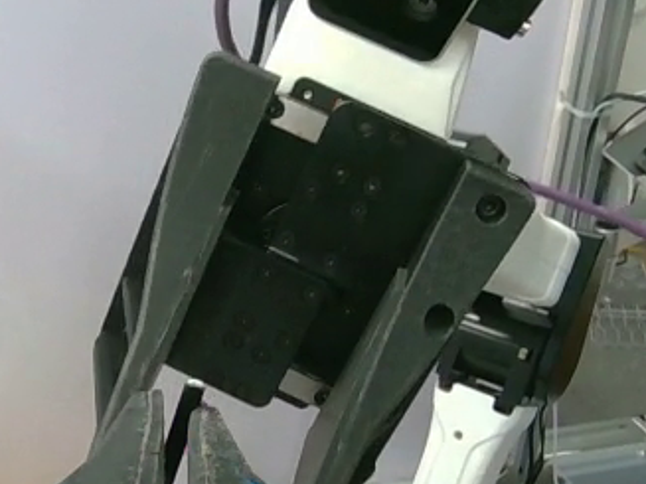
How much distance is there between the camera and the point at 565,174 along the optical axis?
79.5cm

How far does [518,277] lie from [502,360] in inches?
2.74

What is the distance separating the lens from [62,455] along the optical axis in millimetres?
769

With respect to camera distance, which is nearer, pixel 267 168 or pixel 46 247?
pixel 267 168

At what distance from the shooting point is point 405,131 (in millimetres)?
226

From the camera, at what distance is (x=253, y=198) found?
236 mm

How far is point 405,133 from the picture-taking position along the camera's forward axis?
0.226m

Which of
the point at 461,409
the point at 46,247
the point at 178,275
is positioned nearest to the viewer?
the point at 178,275

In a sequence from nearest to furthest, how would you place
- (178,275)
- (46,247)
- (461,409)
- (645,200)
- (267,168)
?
(178,275), (267,168), (461,409), (46,247), (645,200)

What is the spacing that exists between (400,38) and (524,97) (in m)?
0.570

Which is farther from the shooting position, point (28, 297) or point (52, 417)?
point (52, 417)

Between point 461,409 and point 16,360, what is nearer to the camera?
point 461,409

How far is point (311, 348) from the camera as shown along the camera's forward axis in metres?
0.246

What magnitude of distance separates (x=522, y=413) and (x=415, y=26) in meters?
0.401

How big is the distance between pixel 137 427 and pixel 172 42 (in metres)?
0.545

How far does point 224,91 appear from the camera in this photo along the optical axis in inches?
8.41

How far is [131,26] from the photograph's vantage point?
0.607m

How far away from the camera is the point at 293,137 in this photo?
0.764ft

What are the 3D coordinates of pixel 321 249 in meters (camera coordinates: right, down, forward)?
(-0.001, 0.003, 0.236)

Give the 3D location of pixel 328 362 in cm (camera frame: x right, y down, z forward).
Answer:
(0.2, 3.8, 24.7)

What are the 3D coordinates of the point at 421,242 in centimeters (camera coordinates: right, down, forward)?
(2.7, 0.0, 22.6)

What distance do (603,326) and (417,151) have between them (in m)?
2.516
